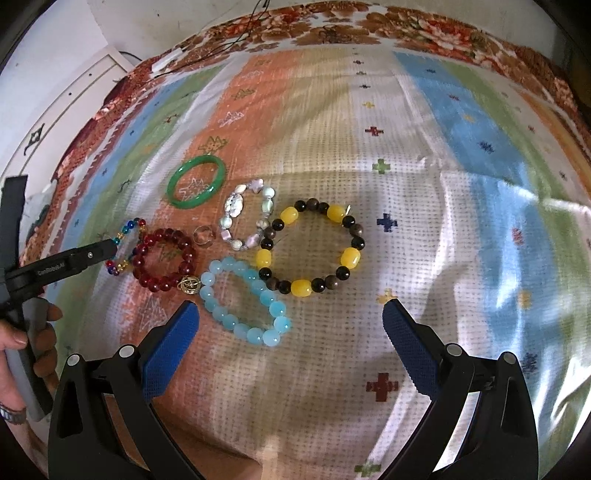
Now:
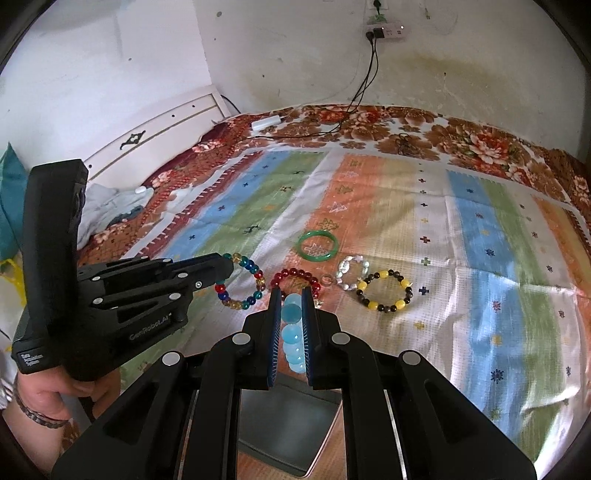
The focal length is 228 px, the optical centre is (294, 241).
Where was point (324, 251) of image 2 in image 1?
[205, 186]
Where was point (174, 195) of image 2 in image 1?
[72, 177]
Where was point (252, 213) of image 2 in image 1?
[128, 164]
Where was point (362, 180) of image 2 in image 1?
[269, 76]
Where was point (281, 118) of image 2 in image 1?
[182, 49]
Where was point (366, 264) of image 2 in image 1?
[269, 193]
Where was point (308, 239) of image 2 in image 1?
[186, 174]
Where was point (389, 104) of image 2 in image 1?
[309, 2]
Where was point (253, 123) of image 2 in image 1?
[153, 65]
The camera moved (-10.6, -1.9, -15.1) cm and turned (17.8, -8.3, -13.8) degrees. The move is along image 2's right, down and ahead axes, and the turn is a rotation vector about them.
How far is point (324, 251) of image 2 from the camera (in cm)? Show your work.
Match in image 1: (205, 186)
Lens distortion: too large to triangulate
Depth by eye ~ 39.5 cm
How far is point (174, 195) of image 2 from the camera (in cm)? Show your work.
Match in image 1: (72, 177)
Lens distortion: too large to triangulate
Depth by eye ~ 65.8 cm
